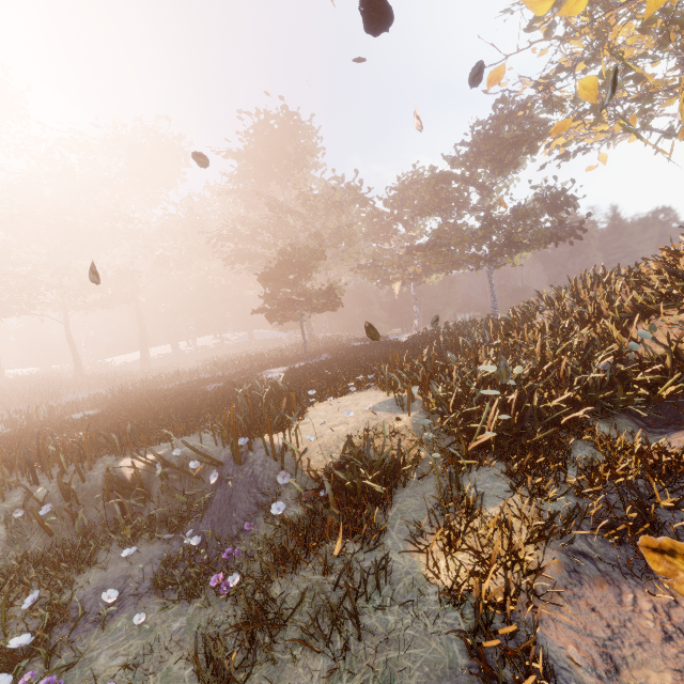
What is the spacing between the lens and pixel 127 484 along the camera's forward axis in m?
8.01

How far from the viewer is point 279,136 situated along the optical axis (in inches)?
1474

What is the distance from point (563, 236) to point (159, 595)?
37.3 m

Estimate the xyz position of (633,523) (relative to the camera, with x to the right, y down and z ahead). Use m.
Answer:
(3.85, 2.39, 4.52)

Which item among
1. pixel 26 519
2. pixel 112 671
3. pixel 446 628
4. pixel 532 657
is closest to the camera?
pixel 532 657

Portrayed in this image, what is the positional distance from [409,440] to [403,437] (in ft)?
1.44

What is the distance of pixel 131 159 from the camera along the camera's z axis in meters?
46.2

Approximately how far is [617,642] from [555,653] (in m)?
1.06

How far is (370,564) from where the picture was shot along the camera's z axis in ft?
15.0

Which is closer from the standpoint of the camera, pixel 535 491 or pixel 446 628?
pixel 446 628

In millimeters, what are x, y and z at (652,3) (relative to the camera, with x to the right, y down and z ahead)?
(7000, -7627, 7711)

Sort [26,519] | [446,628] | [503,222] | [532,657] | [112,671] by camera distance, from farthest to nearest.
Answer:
[503,222] → [26,519] → [112,671] → [446,628] → [532,657]

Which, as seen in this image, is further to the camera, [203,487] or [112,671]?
[203,487]

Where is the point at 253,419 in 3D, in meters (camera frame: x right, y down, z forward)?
(-2.66, 2.34, 10.33)

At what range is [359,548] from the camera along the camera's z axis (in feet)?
15.8

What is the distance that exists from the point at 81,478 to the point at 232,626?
20.5 ft

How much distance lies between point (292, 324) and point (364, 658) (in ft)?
163

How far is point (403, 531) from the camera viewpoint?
521 centimetres

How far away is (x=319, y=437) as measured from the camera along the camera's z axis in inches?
317

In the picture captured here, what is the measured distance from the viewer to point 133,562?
622cm

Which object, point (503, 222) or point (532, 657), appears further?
point (503, 222)

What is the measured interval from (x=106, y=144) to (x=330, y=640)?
58.8 metres

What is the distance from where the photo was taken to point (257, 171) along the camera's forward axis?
38.0m
